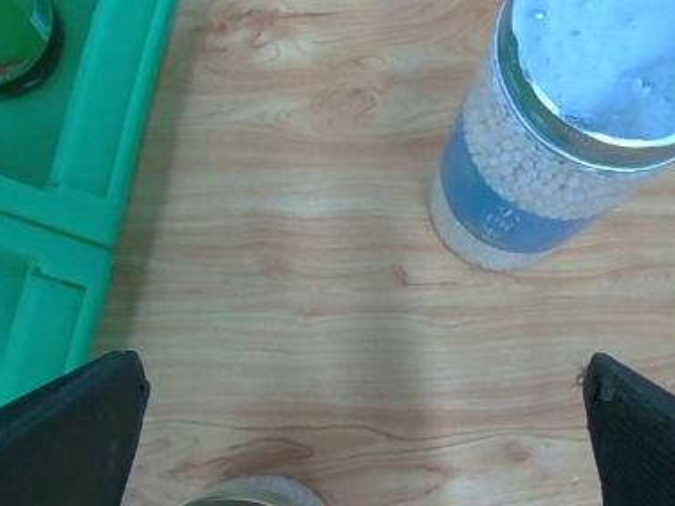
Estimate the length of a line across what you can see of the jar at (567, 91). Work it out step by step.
Actual size ≈ 5.0 cm
Opposite edges: (495, 29), (658, 169)
Apparent size = sqrt((658 - 495)^2 + (169 - 29)^2) = 215 px
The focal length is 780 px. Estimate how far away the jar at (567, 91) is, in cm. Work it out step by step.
Depth = focal length * actual size / apparent size = 780 * 5.0 / 215 = 18.1 cm
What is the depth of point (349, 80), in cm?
32.9
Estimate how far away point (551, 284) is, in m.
0.318
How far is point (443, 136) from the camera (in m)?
0.327
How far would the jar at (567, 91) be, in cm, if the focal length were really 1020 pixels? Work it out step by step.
Depth = focal length * actual size / apparent size = 1020 * 5.0 / 215 = 23.7 cm
